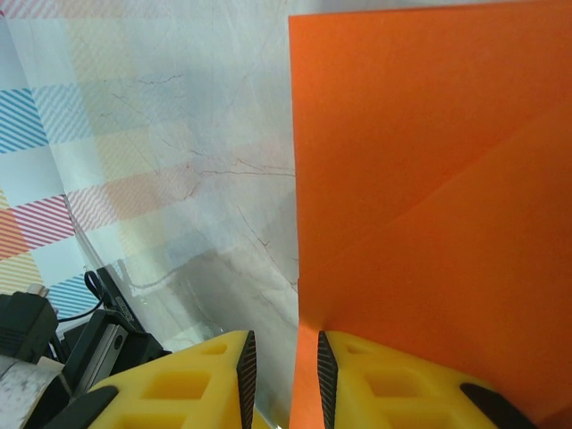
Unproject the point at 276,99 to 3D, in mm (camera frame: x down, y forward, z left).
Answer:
(-27, 82, 1)

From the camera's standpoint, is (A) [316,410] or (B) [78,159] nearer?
(A) [316,410]

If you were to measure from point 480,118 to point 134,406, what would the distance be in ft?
0.225

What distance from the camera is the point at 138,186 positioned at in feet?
0.660

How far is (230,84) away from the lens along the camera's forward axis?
0.313ft

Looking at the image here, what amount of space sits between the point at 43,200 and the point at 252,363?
633 millimetres

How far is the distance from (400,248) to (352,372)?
0.083 ft

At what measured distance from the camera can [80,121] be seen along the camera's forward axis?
270 millimetres

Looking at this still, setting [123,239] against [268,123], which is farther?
[123,239]

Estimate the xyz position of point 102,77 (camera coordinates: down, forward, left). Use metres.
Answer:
(-0.075, 0.188, 0.097)

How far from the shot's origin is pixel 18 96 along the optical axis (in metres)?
0.504

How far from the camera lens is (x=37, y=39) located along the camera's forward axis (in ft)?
0.984

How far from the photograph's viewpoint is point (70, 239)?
2.090ft

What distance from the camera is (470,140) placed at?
5.0 cm

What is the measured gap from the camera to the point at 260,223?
4.23 inches

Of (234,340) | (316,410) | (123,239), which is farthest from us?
(123,239)

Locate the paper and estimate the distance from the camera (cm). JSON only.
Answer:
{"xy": [429, 179], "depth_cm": 5.7}
